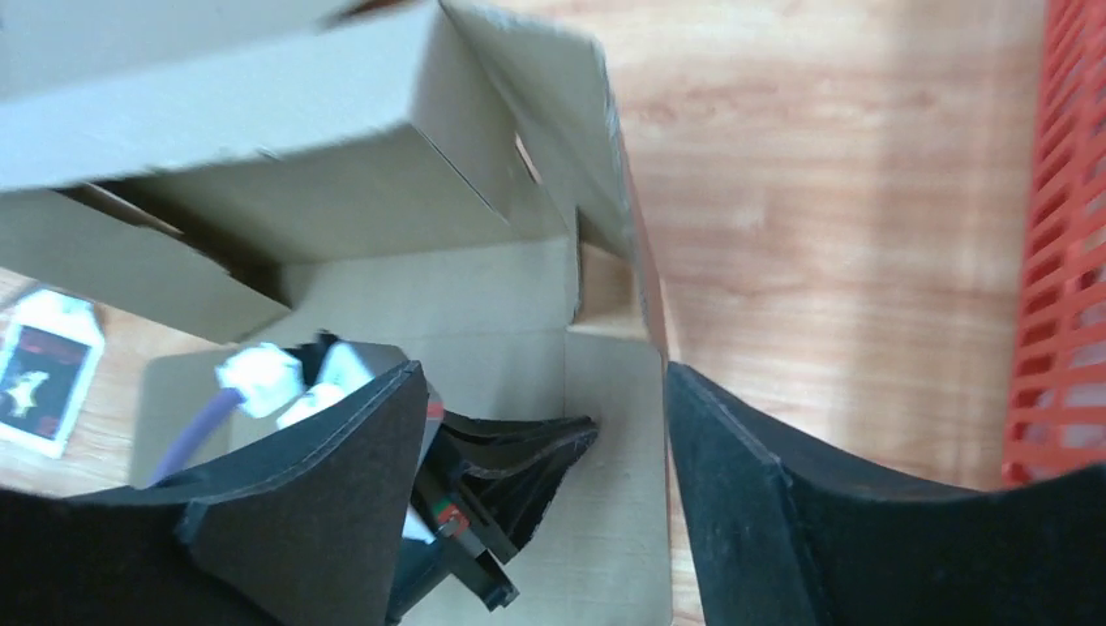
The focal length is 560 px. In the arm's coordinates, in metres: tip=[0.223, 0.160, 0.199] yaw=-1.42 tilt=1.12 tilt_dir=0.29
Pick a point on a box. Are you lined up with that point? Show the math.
Box: at (351, 176)
Where the gripper would land if it went straight down: (631, 408)
Error right in the picture ~ -0.130 m
Error up in the picture ~ 0.120 m
Picture right, in the arm's axes = (cos(yaw), sin(yaw)) = (cos(-1.42), sin(-1.42)) = (0.150, -0.989)
Picture up, in the arm's axes = (-sin(yaw), cos(yaw)) = (0.989, 0.150)
Move = error right * picture right + error up * picture up = -0.130 * (0.150, -0.989) + 0.120 * (0.989, 0.150) = (0.099, 0.147) m
Goal = tip + move = (0.223, 0.160) + (0.099, 0.147) = (0.322, 0.307) m
Length of the move = sqrt(0.099**2 + 0.147**2) = 0.177 m
Lined up (within 0.02 m)? 0.177 >= 0.02, so no
